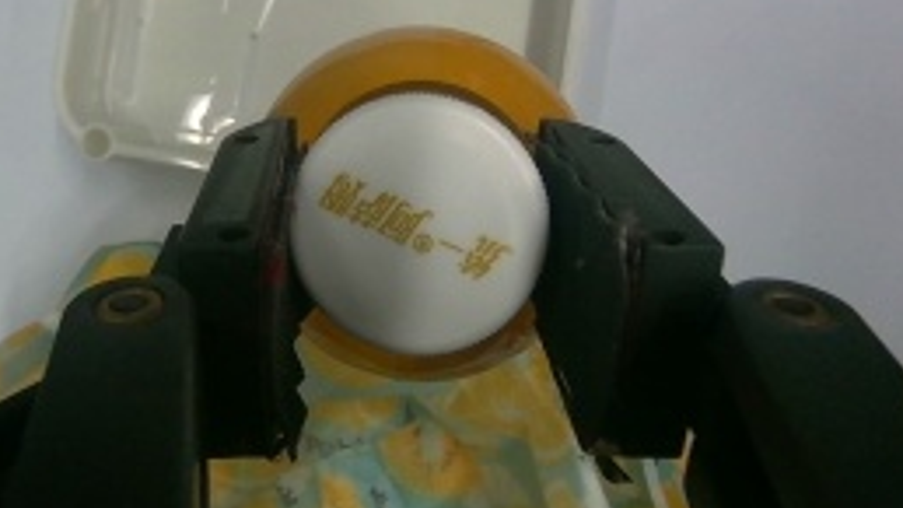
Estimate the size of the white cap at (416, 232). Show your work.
Actual span ~ 3.1 cm
Opposite edges: (394, 347), (444, 97)
Span in pixels = sqrt((444 - 394)**2 + (347 - 97)**2) = 255 px
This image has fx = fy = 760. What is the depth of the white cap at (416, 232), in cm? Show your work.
Depth = focal length * actual span / span in pixels = 760 * 3.1 / 255 = 9.2 cm
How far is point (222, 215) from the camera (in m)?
0.082
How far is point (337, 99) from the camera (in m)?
0.114
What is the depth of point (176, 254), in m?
0.078
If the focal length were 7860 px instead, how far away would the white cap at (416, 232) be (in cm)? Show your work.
Depth = focal length * actual span / span in pixels = 7860 * 3.1 / 255 = 95.6 cm
